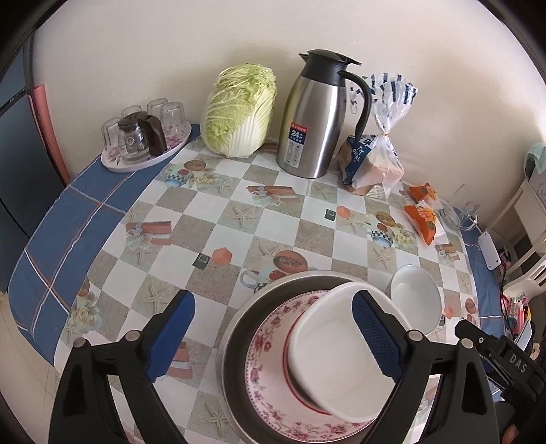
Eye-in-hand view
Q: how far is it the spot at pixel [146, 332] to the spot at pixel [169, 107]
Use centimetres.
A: Just about 55.6 cm.
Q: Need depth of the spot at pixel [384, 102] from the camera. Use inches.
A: 11.4 in, roughly.
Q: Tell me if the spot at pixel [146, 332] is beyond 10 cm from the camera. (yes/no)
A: no
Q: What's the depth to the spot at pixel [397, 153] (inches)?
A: 18.3 in.
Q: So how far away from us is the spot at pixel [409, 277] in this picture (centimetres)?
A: It's 27.7 cm away.
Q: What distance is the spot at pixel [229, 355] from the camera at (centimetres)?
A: 17.8 cm, roughly.
